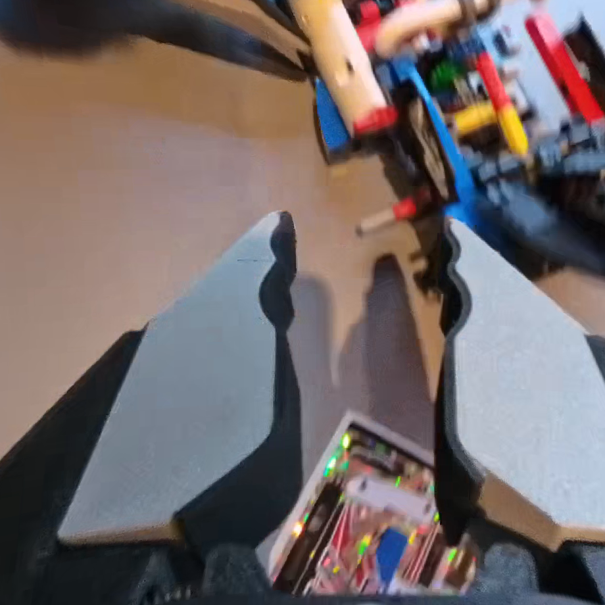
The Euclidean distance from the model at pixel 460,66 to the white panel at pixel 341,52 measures 5.3 centimetres.
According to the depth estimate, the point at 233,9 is 20.3 centimetres from the camera.
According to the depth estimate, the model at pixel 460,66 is 21.2 centimetres from the camera.
